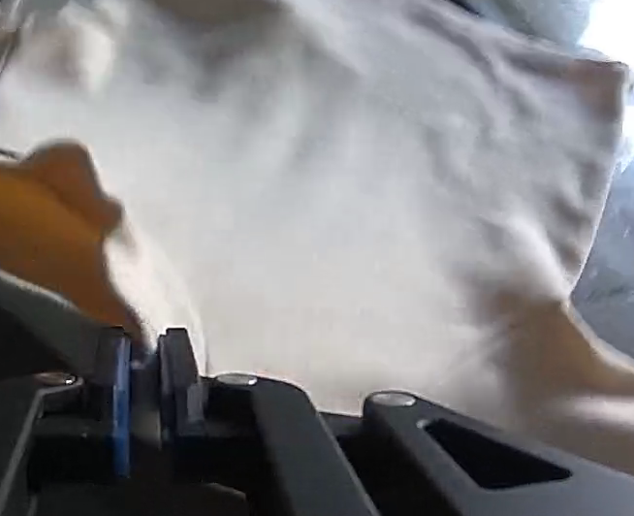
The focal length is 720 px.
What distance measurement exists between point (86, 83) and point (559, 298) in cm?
22.8

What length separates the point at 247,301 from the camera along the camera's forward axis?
252 millimetres

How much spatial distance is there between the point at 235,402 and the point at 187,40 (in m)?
0.288

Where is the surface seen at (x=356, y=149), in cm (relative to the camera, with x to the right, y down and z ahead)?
(1.8, -4.7, 31.8)

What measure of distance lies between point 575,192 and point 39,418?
28.3cm

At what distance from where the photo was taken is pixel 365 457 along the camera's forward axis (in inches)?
3.52

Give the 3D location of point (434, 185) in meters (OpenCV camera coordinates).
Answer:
(0.052, -0.030, 0.311)

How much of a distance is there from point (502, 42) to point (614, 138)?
99 millimetres

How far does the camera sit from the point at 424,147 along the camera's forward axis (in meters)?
0.328

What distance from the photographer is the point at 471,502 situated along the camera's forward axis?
70mm

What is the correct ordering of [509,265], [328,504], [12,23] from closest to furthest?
[328,504] < [509,265] < [12,23]

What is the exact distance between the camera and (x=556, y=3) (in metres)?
0.449

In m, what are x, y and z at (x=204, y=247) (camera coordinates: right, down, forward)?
(-0.042, -0.004, 0.264)

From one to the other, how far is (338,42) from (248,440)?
0.314 m

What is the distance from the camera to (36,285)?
154mm

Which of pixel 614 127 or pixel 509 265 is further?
pixel 614 127

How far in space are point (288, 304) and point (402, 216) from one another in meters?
0.068

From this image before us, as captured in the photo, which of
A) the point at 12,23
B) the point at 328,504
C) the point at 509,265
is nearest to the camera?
the point at 328,504

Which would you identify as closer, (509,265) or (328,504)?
(328,504)

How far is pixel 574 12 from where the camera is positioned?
17.64 inches

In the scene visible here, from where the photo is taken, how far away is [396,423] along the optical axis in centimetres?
8.8

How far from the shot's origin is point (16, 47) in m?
0.305
